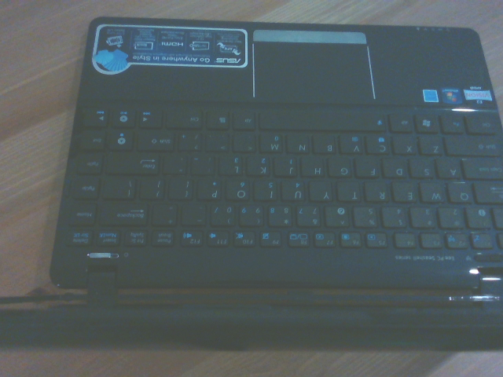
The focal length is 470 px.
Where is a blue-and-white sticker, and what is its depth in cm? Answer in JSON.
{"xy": [169, 48], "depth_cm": 33.1}
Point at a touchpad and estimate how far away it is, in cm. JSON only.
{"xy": [312, 71], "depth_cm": 33.0}
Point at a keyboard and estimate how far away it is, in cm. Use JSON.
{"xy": [276, 173], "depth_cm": 30.2}
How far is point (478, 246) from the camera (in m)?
0.293
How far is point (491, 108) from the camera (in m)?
0.328
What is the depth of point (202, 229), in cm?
28.7
